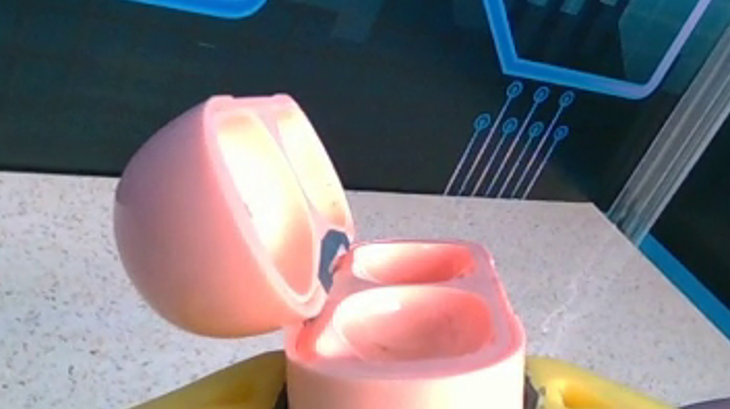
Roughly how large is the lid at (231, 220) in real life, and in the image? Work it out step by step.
Physical span ≈ 2.2 cm
Edge pixels: (180, 118), (283, 325)
Span in the image = √((283 - 180)² + (325 - 118)²) = 231 px
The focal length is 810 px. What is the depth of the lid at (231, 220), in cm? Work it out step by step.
Distance = focal length · physical span / span in the image = 810 · 2.2 / 231 = 7.7 cm
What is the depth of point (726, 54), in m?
0.872
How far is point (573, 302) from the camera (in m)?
0.724
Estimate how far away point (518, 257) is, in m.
0.752
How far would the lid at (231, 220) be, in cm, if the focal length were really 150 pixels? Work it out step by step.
Distance = focal length · physical span / span in the image = 150 · 2.2 / 231 = 1.4 cm
